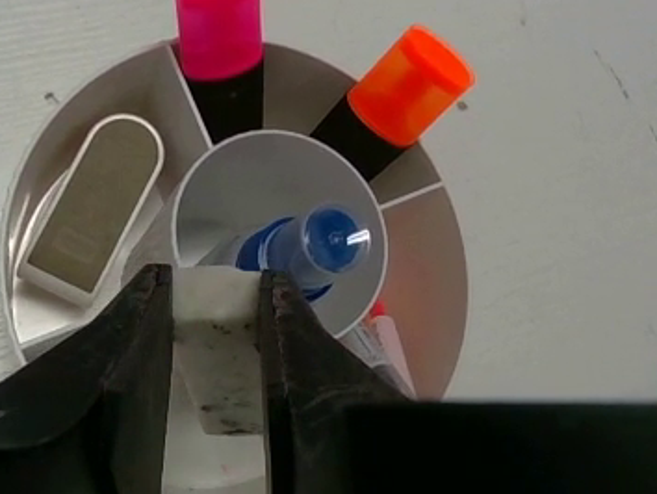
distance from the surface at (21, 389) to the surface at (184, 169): 166 millimetres
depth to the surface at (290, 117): 261 millimetres
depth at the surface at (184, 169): 242 millimetres
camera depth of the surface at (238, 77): 225 millimetres
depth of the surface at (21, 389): 82 millimetres
